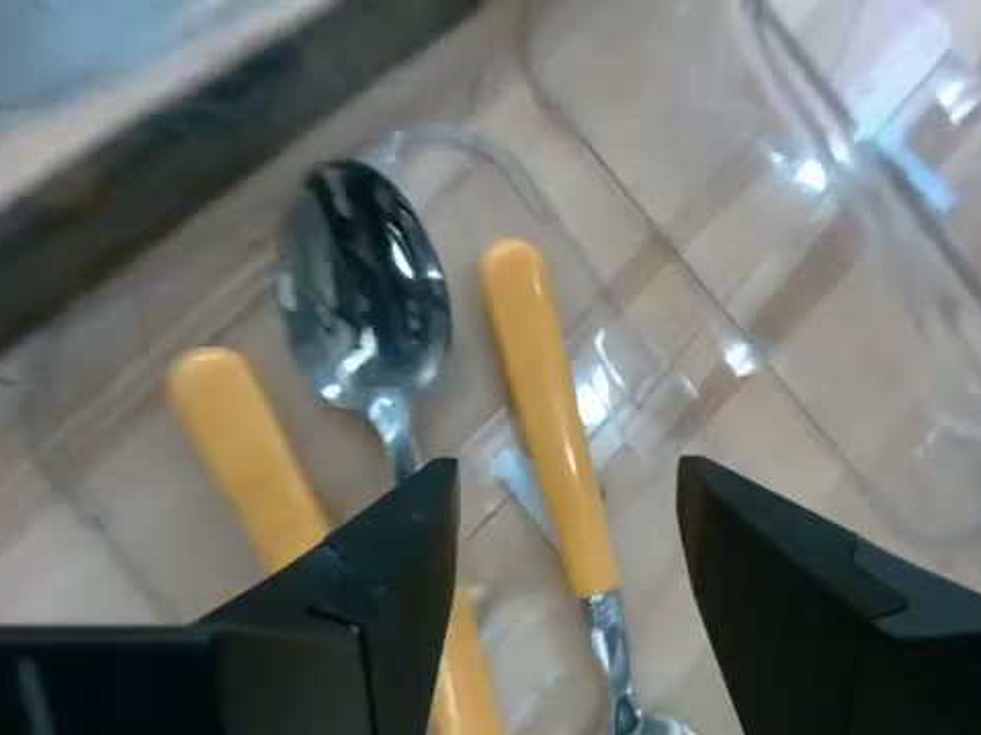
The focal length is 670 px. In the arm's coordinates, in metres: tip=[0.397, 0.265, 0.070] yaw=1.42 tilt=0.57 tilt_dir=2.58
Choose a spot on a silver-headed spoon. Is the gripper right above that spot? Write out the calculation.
Silver-headed spoon: at (363, 283)
Where the gripper would land: (490, 489)
Offset right in the image ≈ -0.035 m
Offset up in the image ≈ 0.048 m
Image right, in the arm's axes = (cos(yaw), sin(yaw)) = (cos(1.42), sin(1.42)) = (0.150, 0.989)
Image up, in the arm's axes = (-sin(yaw), cos(yaw)) = (-0.989, 0.150)
Move = offset right × image right + offset up × image up = -0.035 × (0.150, 0.989) + 0.048 × (-0.989, 0.150) = (-0.053, -0.027) m
Goal = tip + move = (0.397, 0.265) + (-0.053, -0.027) = (0.344, 0.238) m
Distance to move = √((-0.053)² + (-0.027)²) = 0.059 m
Lined up (within 0.02 m)? 0.059 ≥ 0.02, so no
